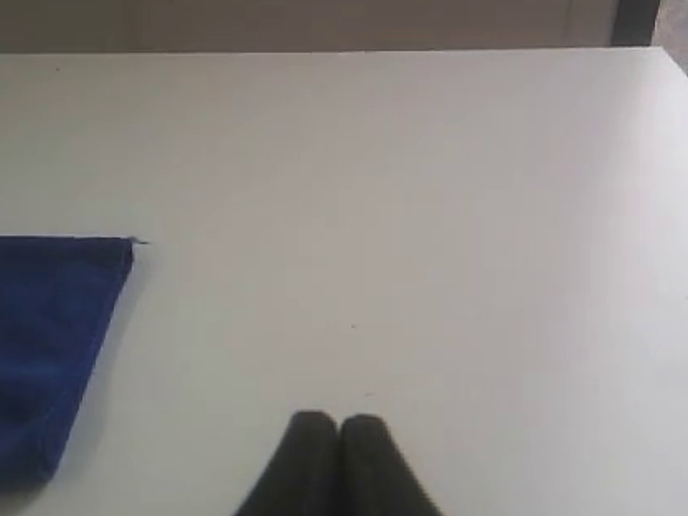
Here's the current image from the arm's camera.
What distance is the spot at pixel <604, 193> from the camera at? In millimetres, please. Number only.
511
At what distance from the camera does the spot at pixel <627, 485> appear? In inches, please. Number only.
12.7
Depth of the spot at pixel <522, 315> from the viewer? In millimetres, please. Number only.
410
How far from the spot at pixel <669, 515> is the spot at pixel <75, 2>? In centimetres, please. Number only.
91.0
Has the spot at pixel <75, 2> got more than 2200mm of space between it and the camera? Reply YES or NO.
NO
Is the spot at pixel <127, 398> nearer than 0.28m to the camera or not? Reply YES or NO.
NO
